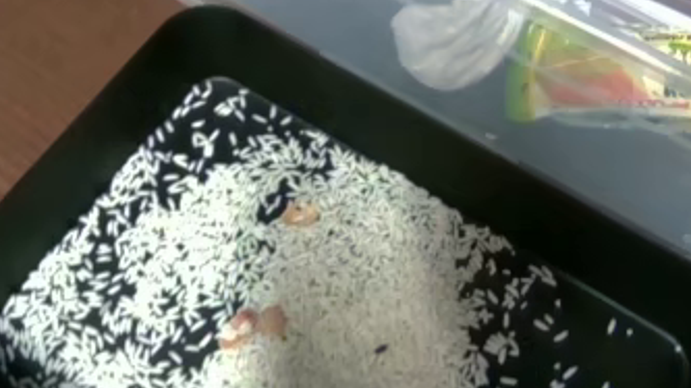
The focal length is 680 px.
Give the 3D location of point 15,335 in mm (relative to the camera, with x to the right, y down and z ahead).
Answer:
(-134, 57, 260)

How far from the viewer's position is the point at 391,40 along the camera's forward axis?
0.945 feet

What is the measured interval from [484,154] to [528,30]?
55 millimetres

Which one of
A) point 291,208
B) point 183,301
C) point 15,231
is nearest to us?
point 15,231

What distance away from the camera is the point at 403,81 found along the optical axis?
0.309 meters

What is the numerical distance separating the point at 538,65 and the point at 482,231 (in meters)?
0.080

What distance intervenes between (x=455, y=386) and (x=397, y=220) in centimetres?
7.3

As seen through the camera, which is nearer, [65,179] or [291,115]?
[65,179]

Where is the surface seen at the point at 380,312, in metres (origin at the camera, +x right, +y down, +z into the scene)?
(0.014, 0.049, 0.278)

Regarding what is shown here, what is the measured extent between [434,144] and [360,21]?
61mm

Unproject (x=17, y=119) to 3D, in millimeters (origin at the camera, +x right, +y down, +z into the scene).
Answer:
(-155, -35, 305)

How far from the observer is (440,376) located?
0.269 metres

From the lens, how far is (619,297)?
29.0 centimetres

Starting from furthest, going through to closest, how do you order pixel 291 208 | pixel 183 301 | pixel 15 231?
1. pixel 291 208
2. pixel 183 301
3. pixel 15 231

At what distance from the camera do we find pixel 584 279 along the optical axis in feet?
0.965

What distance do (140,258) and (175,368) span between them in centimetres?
5.0

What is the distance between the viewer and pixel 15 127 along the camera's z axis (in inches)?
11.94

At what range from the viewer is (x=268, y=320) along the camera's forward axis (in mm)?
272

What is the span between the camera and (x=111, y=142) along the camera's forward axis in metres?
0.283

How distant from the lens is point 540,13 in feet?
0.760

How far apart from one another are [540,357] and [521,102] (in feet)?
0.337

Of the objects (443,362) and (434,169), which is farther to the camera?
(434,169)

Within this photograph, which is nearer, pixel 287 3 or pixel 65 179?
pixel 65 179
